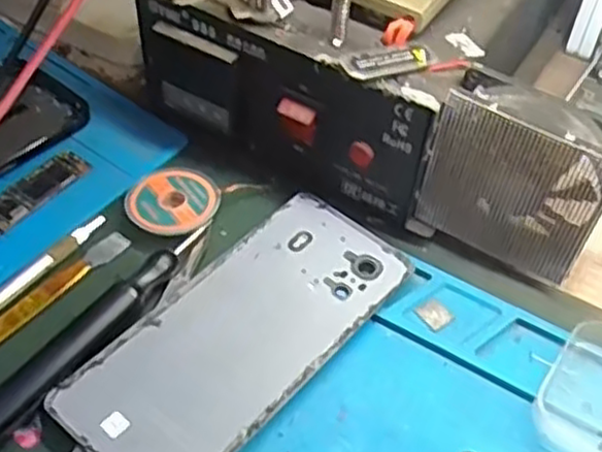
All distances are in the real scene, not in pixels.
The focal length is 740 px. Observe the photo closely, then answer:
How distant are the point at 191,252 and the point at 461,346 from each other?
0.13 metres

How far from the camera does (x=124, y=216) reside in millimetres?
373

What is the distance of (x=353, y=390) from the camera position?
1.038ft

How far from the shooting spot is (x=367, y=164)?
1.147 ft

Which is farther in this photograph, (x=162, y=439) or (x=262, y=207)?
(x=262, y=207)

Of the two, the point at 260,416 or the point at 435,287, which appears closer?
the point at 260,416

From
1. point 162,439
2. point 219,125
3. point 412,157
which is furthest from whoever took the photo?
point 219,125

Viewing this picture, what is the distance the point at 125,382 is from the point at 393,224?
0.489 ft

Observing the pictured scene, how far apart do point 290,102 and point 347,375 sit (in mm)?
128

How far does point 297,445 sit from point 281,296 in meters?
0.07

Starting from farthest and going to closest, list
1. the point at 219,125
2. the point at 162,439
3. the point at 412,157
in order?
the point at 219,125, the point at 412,157, the point at 162,439

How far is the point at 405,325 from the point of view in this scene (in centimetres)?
33.6

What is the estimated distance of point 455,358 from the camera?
330 mm

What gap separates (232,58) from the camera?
1.152 ft

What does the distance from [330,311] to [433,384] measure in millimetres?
55

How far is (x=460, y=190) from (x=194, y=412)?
0.516ft

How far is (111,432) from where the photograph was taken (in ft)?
0.97

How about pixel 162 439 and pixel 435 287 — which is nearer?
pixel 162 439

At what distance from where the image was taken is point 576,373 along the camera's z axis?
0.32 metres

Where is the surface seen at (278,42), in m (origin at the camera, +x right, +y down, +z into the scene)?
(-0.010, -0.082, 0.333)

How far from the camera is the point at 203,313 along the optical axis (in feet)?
1.08

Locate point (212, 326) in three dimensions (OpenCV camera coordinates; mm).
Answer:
(-38, 43, 323)

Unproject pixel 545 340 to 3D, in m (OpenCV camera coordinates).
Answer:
(0.113, 0.052, 0.338)
